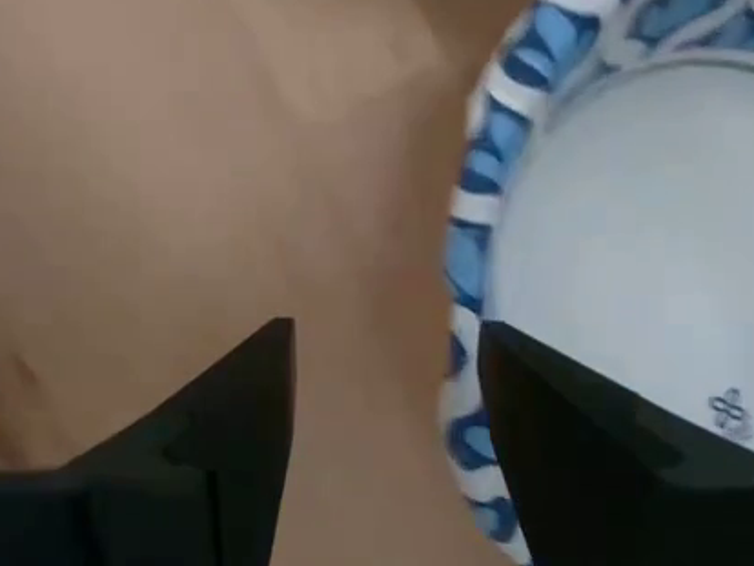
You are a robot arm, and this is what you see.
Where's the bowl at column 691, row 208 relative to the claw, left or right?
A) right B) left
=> A) right
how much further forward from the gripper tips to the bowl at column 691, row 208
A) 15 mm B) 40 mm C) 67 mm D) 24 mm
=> C) 67 mm
